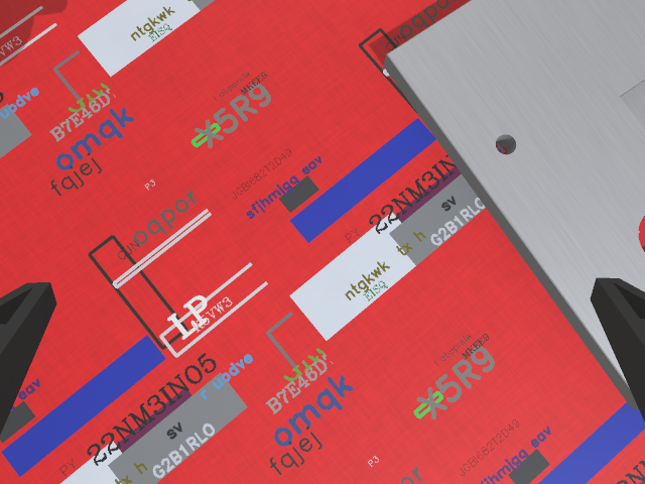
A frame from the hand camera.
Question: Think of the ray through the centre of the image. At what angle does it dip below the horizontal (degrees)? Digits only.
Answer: 81

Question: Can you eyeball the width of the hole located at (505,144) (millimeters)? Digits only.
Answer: 10

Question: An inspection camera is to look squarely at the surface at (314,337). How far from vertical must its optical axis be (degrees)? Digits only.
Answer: 0

